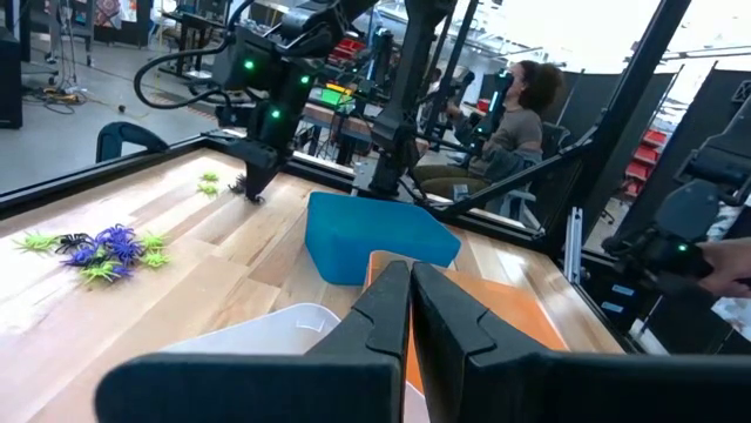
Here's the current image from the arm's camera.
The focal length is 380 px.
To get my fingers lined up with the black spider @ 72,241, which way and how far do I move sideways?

31.3 cm to the left

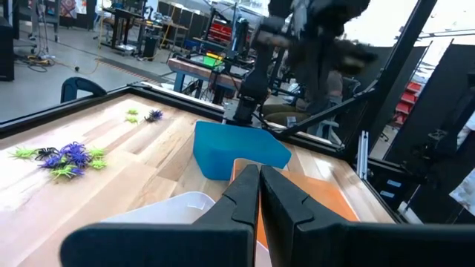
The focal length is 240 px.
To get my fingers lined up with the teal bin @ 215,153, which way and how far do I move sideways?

5.3 cm to the left

